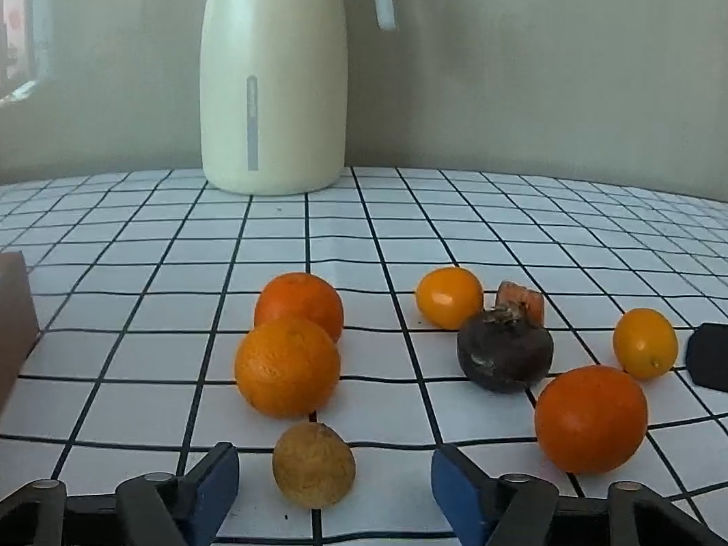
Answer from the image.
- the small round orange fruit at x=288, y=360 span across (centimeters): 3.9
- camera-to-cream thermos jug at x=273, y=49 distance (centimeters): 35.6
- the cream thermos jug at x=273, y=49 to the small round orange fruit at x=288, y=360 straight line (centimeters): 29.5
